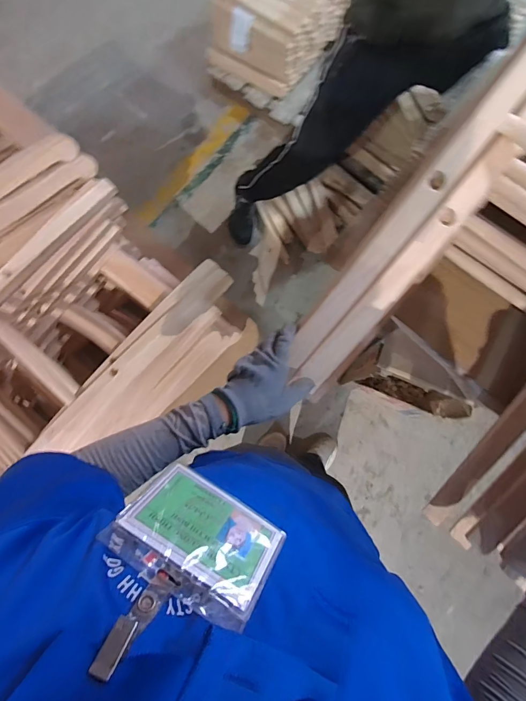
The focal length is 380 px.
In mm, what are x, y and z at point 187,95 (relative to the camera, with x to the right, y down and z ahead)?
(-344, -1159, 1711)

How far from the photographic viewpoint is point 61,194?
2.968 feet

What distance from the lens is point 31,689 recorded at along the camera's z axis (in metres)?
0.15

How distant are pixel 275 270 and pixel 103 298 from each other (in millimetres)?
660

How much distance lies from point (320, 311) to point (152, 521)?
0.30m

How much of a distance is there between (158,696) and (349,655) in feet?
0.40

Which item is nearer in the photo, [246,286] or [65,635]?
[65,635]

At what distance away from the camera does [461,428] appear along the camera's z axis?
4.509 feet

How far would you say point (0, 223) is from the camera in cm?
81.5

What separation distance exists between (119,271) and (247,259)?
60.0cm

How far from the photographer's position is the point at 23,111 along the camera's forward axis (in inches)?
39.15

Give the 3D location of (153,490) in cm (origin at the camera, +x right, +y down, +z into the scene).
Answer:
(-7.7, 9.9, 26.6)

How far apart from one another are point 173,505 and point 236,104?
1.87m

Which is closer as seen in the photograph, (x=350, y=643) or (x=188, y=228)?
(x=350, y=643)

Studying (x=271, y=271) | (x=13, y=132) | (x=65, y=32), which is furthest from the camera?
(x=65, y=32)

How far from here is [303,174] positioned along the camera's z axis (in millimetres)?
1143

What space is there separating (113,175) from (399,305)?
136.1cm

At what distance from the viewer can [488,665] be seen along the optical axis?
369 millimetres

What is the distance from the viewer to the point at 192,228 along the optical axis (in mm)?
1531

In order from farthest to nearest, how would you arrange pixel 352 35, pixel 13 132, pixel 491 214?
pixel 13 132, pixel 352 35, pixel 491 214

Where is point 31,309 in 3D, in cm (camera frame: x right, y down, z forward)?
(-57.4, -10.2, 93.5)

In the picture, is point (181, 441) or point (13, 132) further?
point (13, 132)

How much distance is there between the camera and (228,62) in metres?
1.56
